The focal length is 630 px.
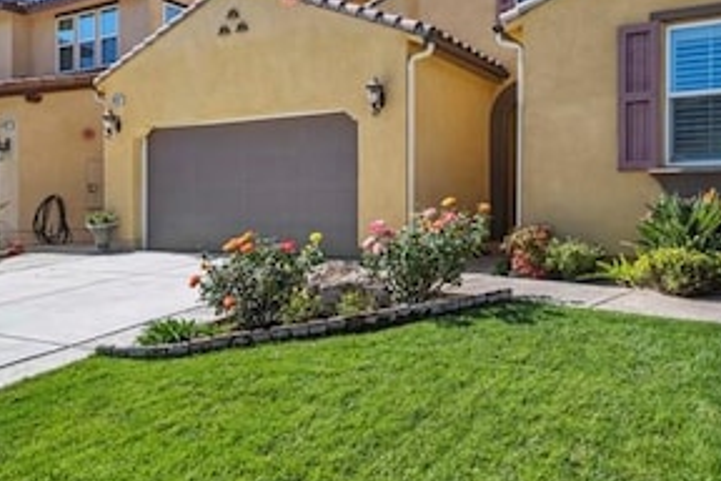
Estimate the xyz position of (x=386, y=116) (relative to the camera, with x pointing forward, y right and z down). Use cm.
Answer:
(1059, 52, -215)

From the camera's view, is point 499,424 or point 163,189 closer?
point 499,424

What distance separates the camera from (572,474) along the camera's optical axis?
3.46 metres

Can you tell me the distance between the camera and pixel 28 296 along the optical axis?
994 cm

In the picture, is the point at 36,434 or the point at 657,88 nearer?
the point at 36,434

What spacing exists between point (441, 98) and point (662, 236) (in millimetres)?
4890

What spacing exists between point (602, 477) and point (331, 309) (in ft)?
13.3

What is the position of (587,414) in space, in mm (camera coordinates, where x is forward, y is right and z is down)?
(4045, 1490, 1101)

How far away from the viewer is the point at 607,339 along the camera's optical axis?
5.39m

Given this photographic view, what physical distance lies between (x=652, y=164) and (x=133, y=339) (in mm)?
6717

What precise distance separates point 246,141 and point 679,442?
1070 cm

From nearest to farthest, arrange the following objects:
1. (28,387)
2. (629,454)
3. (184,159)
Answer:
1. (629,454)
2. (28,387)
3. (184,159)

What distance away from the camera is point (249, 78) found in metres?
12.5

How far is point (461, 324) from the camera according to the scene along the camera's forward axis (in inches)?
247

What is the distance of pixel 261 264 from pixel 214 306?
0.81 metres

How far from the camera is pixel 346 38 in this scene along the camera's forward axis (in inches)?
433

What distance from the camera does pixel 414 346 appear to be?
5.70 m

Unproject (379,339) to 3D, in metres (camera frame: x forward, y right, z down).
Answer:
(6.06, 0.25, 0.87)

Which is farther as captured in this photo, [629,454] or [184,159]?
[184,159]

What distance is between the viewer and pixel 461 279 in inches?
322

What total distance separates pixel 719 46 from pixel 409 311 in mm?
5602

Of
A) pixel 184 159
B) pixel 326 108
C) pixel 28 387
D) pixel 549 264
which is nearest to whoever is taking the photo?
pixel 28 387

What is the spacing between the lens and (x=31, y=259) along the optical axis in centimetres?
1430
